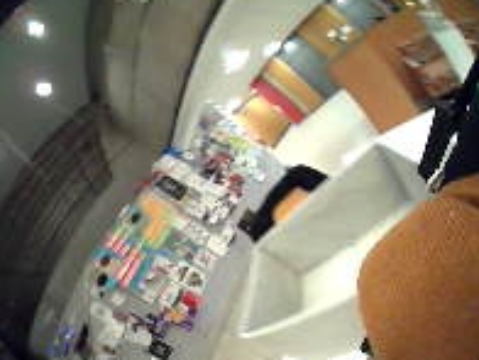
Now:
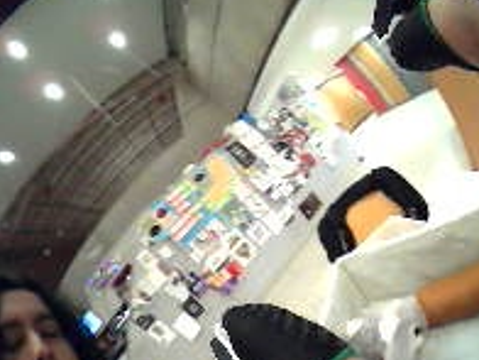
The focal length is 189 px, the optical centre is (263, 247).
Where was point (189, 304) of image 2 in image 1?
[155, 347]
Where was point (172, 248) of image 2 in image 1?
[123, 294]
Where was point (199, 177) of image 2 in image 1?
[135, 217]
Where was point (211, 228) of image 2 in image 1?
[157, 265]
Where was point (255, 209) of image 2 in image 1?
[196, 237]
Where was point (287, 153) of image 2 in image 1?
[215, 177]
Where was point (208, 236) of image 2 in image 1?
[156, 273]
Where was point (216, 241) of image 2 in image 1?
[165, 276]
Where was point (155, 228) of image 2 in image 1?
[101, 278]
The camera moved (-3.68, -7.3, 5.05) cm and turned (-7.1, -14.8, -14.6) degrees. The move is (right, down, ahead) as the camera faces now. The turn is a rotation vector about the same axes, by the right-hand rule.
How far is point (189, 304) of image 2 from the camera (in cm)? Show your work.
In image 1: (155, 347)
Lens distortion: too large to triangulate
Depth by eye ≈ 203.2 cm
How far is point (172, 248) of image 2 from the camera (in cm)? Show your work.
In image 1: (123, 294)
Lens distortion: too large to triangulate
Depth by eye ≈ 197.6 cm
